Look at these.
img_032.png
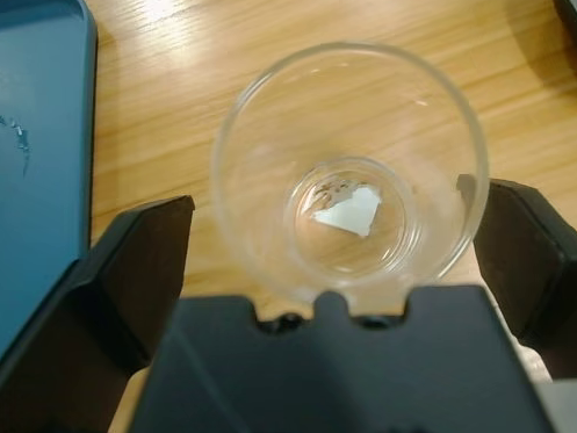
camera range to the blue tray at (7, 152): 207 mm
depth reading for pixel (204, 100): 194 mm
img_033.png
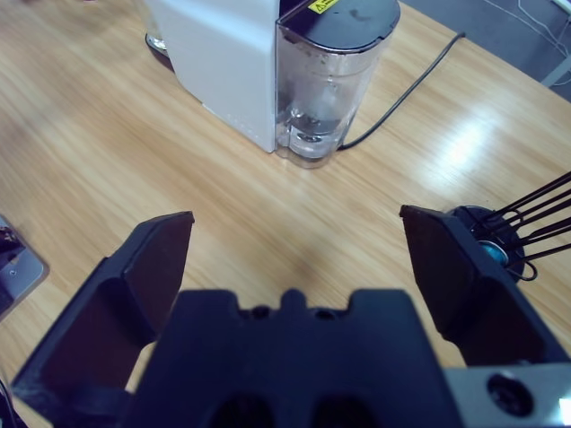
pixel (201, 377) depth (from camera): 43 mm
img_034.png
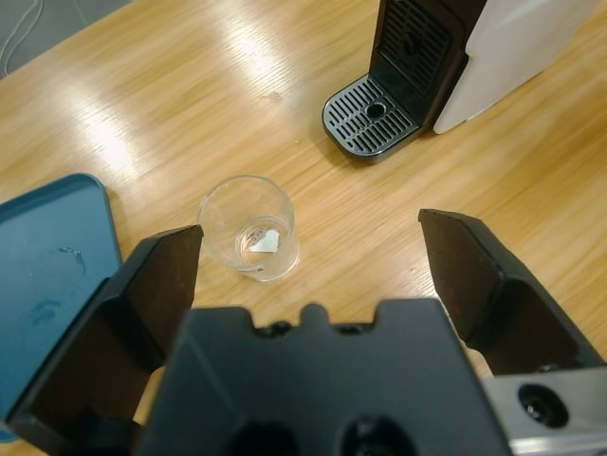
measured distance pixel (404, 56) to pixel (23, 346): 447 mm
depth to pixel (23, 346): 267 mm
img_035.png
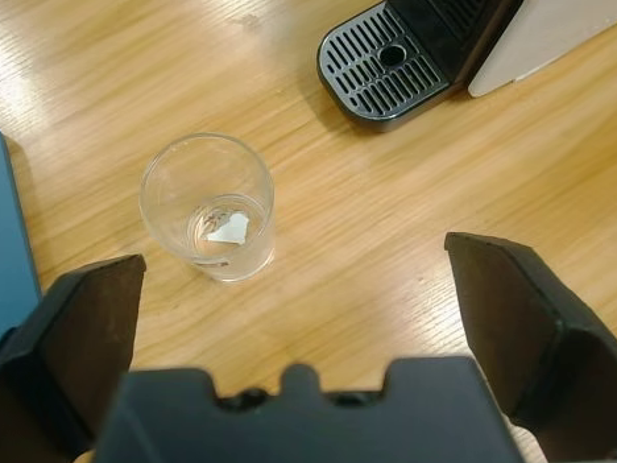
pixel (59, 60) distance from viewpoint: 326 mm
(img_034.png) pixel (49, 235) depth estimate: 294 mm
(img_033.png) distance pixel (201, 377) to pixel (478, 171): 441 mm
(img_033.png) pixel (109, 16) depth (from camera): 451 mm
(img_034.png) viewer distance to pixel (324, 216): 287 mm
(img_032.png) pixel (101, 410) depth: 79 mm
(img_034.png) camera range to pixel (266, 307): 266 mm
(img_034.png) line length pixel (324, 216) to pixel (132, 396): 230 mm
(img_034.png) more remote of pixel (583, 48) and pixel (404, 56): pixel (583, 48)
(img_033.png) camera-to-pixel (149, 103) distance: 384 mm
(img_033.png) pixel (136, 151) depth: 353 mm
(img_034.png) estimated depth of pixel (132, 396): 79 mm
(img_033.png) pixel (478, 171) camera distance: 368 mm
